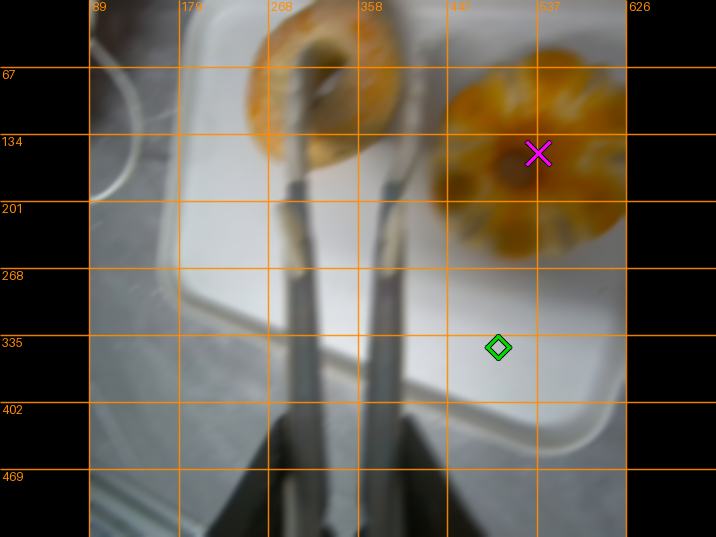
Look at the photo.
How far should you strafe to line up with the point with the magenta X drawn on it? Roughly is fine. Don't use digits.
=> Ten centimetres right.
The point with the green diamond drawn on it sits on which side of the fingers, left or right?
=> Right.
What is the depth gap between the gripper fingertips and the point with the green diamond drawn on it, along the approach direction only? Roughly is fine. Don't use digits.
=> Seven centimetres.
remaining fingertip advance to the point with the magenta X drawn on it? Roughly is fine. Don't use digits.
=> Nine centimetres.
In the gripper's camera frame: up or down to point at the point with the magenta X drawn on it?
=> Up.
